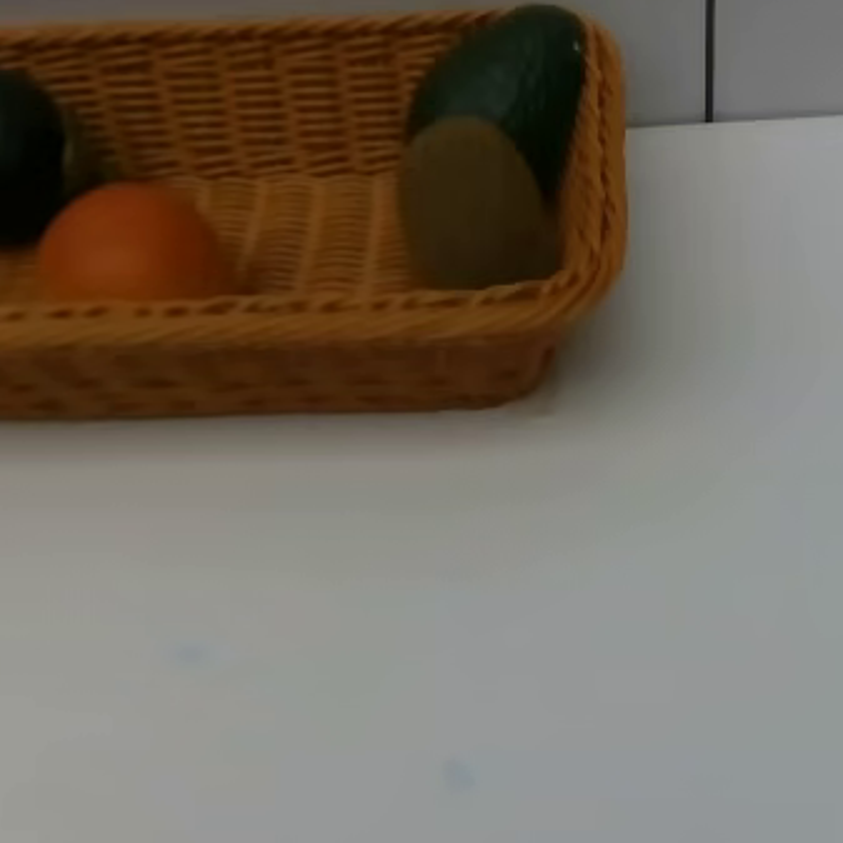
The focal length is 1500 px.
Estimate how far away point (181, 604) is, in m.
0.50
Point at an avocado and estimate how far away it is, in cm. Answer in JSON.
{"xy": [514, 76], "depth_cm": 56.8}
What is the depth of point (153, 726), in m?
0.46
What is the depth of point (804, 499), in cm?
51.7
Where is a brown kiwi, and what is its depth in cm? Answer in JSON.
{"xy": [481, 231], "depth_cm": 53.2}
